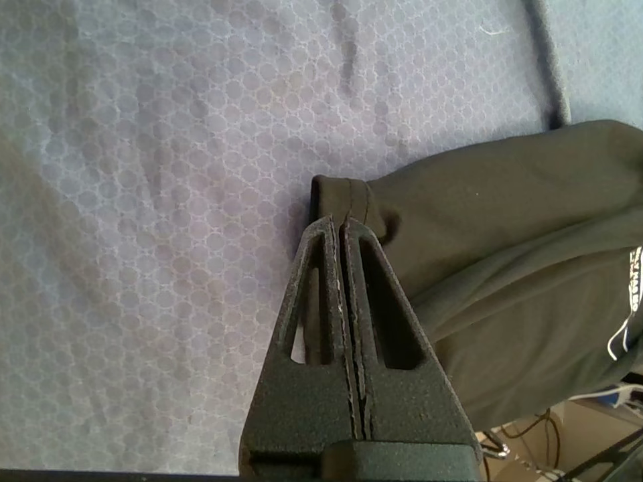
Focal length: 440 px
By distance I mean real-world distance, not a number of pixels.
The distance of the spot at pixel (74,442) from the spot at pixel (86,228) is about nine centimetres.
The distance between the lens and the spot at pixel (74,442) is seventeen centimetres.
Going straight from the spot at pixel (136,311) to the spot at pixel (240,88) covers nine centimetres.
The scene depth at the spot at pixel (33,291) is sixteen centimetres.
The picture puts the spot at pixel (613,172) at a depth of thirty centimetres.
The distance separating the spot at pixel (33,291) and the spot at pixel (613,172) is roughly thirty-four centimetres.
